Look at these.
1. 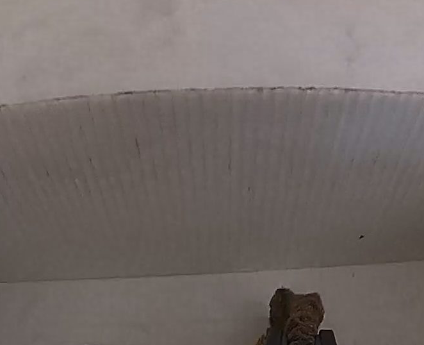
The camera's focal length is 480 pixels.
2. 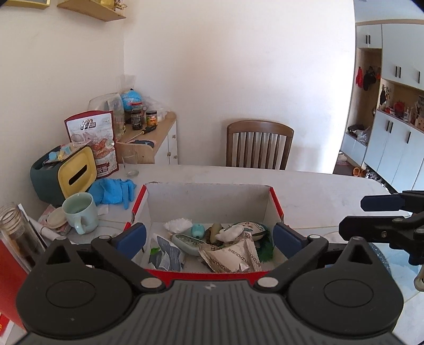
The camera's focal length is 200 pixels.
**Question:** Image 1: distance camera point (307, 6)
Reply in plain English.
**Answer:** 34.8 centimeters or so.

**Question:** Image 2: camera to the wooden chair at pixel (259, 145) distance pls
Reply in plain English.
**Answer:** 128.8 centimeters from the camera.

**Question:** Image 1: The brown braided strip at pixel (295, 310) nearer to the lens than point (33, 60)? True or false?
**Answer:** True

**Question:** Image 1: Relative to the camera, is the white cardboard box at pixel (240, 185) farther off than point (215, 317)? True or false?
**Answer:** False

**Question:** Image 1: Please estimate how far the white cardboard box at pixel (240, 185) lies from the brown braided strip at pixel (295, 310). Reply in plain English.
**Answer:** That's roughly 4.8 centimeters.

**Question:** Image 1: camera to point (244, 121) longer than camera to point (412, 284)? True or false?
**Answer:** False

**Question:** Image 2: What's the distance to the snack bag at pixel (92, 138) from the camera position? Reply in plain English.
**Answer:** 55.2 centimeters from the camera.

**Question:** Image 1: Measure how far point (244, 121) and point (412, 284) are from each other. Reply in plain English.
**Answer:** Just about 12.8 centimeters.

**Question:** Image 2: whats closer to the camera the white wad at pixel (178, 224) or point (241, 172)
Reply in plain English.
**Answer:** The white wad at pixel (178, 224) is nearer.

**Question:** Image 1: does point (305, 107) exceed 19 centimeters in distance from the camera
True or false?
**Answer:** False

